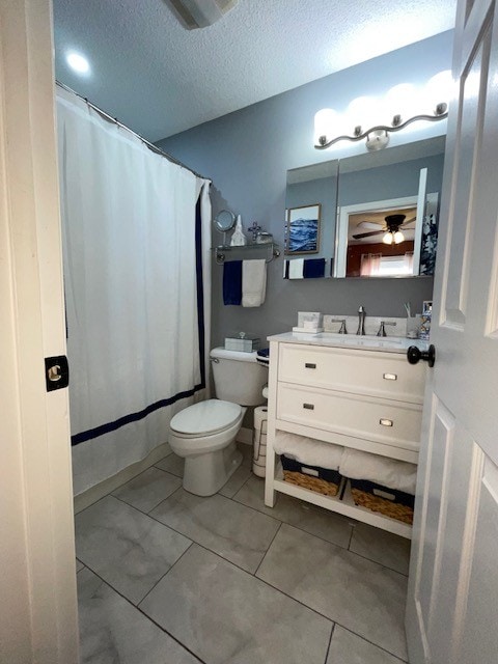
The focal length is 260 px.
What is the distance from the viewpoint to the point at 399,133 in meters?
1.43

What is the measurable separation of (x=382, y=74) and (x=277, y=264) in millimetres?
1142

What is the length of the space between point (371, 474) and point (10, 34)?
1.62m

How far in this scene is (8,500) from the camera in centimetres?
48

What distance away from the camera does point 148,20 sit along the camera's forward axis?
1.25 meters

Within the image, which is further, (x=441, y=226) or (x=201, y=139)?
(x=201, y=139)

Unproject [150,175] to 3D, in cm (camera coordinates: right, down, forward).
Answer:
(-60, -96, 161)

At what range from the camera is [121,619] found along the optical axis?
0.91 metres

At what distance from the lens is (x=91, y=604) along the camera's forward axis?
3.12ft

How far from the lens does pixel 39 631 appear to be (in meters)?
0.54

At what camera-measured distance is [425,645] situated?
679 mm

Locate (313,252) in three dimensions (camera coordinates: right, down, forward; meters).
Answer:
(0.41, -0.51, 1.68)

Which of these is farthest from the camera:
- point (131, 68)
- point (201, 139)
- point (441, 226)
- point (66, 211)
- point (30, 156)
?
point (201, 139)

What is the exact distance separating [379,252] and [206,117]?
160 cm

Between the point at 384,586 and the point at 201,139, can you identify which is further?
the point at 201,139

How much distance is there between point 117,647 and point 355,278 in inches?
72.7

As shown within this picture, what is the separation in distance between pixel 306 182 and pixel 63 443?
1788 millimetres

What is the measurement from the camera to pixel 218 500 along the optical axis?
4.76ft

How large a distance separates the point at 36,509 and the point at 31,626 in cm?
25

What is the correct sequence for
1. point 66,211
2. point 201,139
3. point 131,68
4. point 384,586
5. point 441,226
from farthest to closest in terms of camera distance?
point 201,139
point 131,68
point 66,211
point 384,586
point 441,226

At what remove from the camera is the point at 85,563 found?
1096mm

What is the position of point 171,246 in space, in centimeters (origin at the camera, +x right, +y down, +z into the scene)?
(-52, -57, 176)

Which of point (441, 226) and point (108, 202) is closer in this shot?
point (441, 226)
